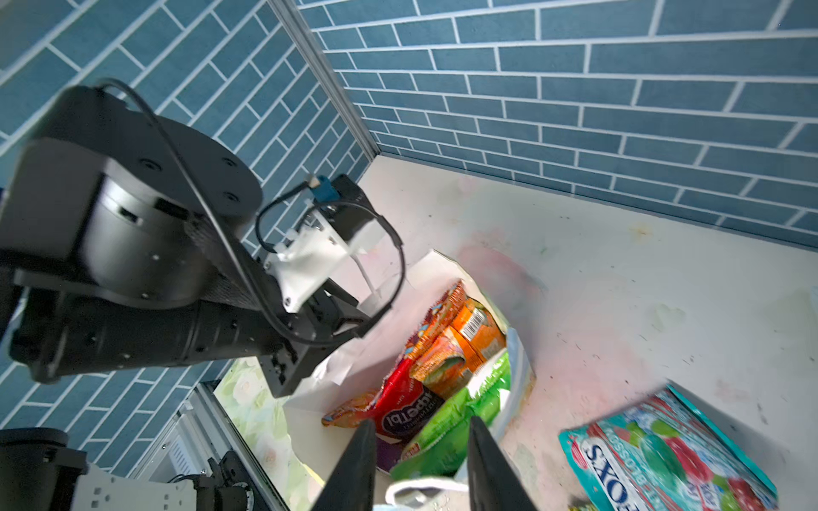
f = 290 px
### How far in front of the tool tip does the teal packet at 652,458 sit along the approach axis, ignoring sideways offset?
~13.9 centimeters

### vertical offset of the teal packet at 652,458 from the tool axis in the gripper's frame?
24.0 centimeters down

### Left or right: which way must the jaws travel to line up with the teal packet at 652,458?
Right

